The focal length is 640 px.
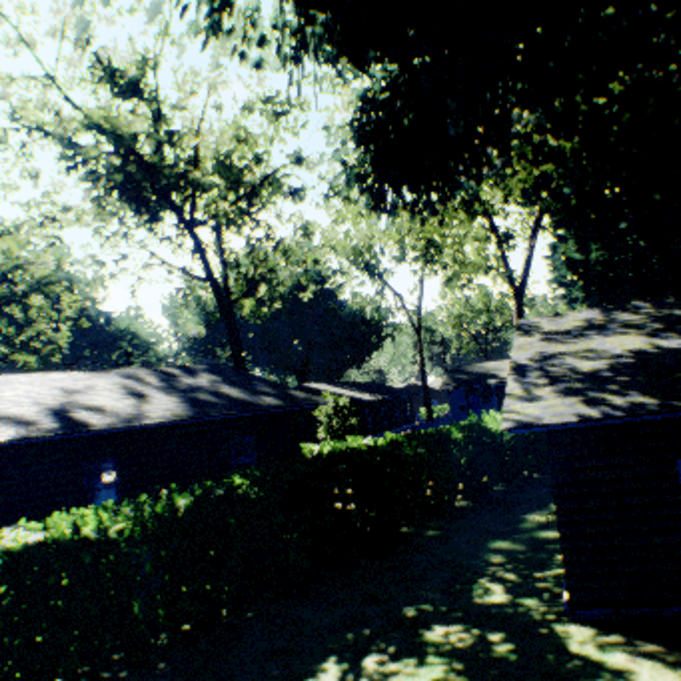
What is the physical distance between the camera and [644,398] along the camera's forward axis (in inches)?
386

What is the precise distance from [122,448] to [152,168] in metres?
14.7

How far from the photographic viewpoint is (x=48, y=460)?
1799cm

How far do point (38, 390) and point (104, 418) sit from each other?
364 cm

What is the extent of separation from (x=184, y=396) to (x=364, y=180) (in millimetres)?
12441

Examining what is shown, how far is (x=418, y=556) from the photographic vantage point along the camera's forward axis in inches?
660

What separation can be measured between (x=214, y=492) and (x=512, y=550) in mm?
8037

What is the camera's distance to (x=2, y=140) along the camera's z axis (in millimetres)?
30118

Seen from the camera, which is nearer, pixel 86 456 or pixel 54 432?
pixel 54 432

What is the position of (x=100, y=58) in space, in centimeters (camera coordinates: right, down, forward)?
(-872, -1028, 2497)

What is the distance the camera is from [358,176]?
12.9 m

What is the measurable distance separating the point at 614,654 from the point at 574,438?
3.48 metres

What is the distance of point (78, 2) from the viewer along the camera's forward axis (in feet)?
45.2

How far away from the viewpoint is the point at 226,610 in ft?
43.1

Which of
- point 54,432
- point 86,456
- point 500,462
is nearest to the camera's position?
point 54,432

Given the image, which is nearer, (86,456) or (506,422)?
(506,422)

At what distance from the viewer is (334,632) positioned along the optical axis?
39.1ft

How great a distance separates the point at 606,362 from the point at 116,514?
9.74 m

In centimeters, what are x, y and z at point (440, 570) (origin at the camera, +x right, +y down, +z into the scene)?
(248, 564, 1511)

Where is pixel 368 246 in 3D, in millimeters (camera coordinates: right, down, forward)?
(3179, -9520, 67253)

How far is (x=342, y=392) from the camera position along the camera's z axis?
191 ft

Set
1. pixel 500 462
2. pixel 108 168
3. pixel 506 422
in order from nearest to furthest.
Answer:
pixel 506 422
pixel 500 462
pixel 108 168
